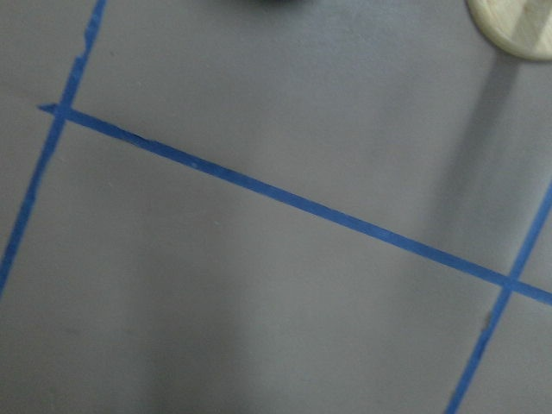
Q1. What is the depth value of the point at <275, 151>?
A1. I'd say 32.6 centimeters.

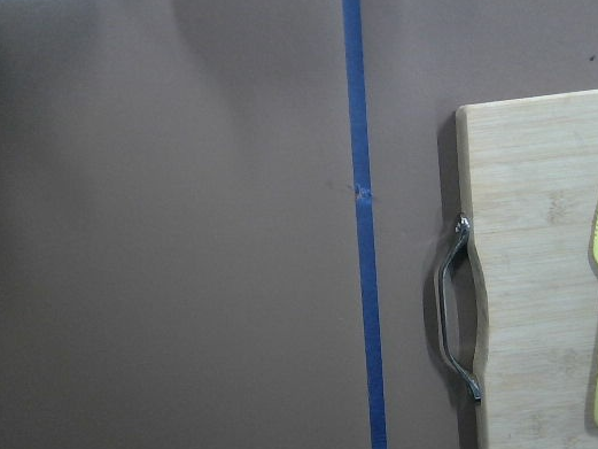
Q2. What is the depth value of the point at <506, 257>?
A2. I'd say 30.4 centimeters.

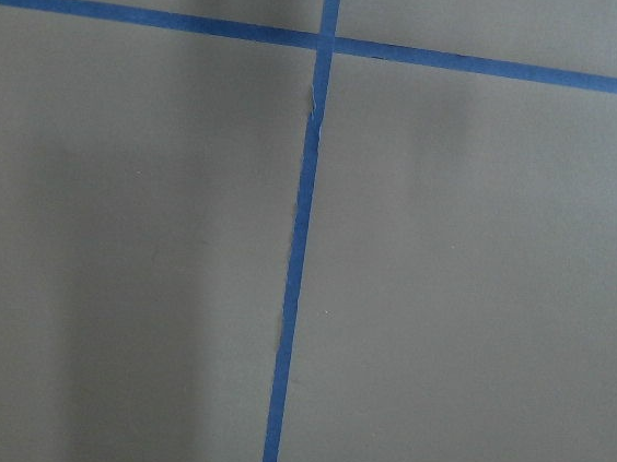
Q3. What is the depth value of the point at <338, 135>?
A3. I'd say 32.8 centimeters.

